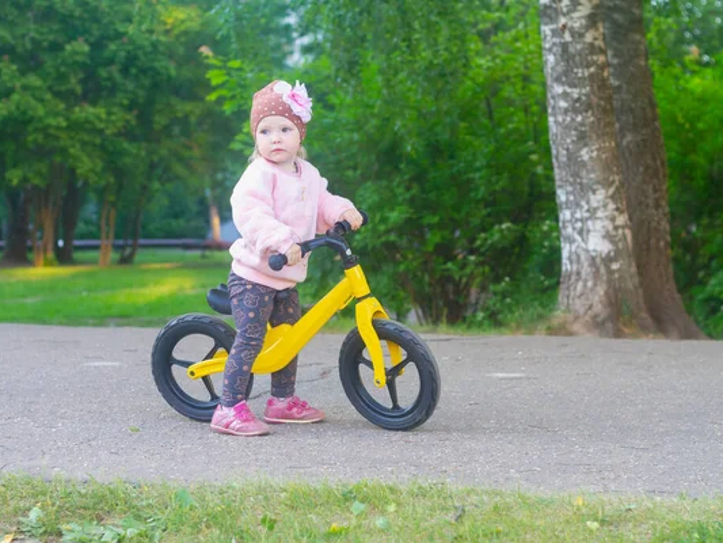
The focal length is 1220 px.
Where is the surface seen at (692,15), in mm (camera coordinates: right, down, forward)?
(4359, -3368, 16014)

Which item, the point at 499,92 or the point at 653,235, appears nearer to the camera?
the point at 653,235

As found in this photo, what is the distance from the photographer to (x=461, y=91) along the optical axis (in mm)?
14121

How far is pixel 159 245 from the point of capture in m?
67.2

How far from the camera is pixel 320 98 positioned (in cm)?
1572

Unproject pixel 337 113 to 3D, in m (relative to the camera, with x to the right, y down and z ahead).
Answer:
(-0.28, -1.82, 14.04)

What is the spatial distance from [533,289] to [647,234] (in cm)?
202

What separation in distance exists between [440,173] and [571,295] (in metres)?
3.60

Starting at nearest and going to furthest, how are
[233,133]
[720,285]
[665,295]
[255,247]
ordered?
[255,247] → [665,295] → [720,285] → [233,133]

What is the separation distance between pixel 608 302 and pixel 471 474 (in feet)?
19.2

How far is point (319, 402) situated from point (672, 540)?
3378 mm

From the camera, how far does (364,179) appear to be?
1401 centimetres

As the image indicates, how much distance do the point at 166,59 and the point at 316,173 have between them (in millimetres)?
32297

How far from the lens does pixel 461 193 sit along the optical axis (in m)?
13.9

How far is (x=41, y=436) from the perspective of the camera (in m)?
5.85

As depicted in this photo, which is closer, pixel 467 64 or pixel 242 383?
pixel 242 383

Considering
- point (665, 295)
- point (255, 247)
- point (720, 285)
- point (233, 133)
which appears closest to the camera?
point (255, 247)

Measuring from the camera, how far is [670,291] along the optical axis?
37.8 ft

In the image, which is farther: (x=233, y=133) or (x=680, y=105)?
(x=233, y=133)

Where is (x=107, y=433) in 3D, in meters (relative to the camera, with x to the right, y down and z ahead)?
(-1.23, 0.79, 5.93)

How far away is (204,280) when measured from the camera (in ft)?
93.3

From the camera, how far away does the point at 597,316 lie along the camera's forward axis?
34.3 ft

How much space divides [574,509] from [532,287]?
9.33 metres
